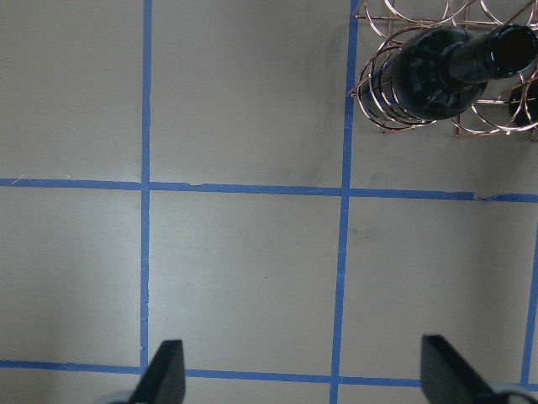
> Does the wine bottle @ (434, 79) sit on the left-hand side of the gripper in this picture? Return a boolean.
false
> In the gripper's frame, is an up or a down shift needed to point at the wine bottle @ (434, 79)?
The gripper should go up.
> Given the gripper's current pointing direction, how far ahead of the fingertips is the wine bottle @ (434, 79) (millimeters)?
Still 133 mm.
